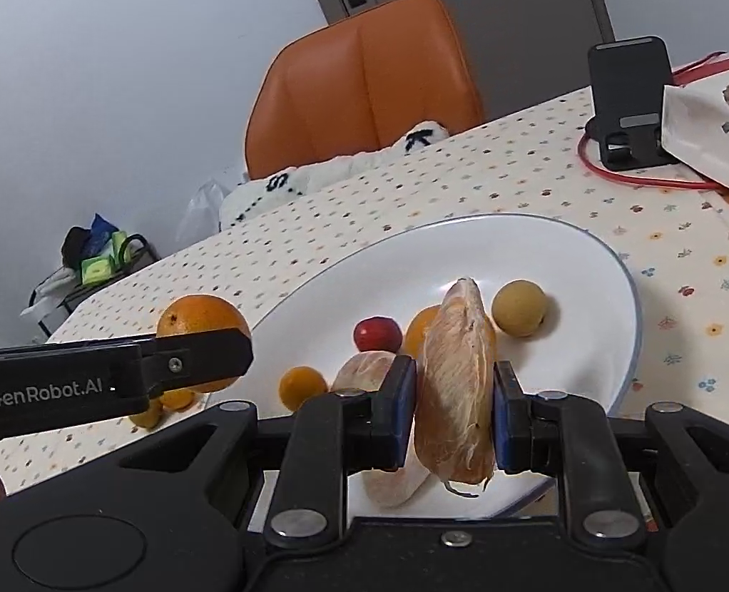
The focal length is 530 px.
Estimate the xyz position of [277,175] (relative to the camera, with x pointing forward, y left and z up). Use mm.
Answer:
(892, 152, 203)

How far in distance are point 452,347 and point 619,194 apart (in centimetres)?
24.8

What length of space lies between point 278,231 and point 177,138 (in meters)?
1.490

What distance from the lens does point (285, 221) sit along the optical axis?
1.833 ft

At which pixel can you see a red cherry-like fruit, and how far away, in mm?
[376, 334], 269 mm

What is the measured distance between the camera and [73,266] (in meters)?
1.929

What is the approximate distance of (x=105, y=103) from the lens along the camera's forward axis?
1744 millimetres

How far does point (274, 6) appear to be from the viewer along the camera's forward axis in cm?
155.5

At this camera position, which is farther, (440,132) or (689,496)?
(440,132)

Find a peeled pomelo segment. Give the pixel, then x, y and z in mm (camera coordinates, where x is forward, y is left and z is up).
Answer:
(456,384), at (123, -21, -21)

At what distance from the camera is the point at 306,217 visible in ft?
1.758

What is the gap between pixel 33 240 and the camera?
6.766 ft

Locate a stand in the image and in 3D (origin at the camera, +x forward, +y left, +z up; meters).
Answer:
[630, 93], at (0.342, -0.196, 0.151)

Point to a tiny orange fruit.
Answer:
(303, 383)

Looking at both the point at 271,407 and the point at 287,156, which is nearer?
the point at 271,407

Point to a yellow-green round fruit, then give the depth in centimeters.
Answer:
(518, 307), 23.5 centimeters

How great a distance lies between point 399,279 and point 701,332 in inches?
6.63

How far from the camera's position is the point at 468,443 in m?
0.115

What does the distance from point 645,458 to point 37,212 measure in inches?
96.24

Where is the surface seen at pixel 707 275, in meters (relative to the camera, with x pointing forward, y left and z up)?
(0.219, -0.165, 0.007)

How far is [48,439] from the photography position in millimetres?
398

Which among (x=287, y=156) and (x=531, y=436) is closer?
(x=531, y=436)
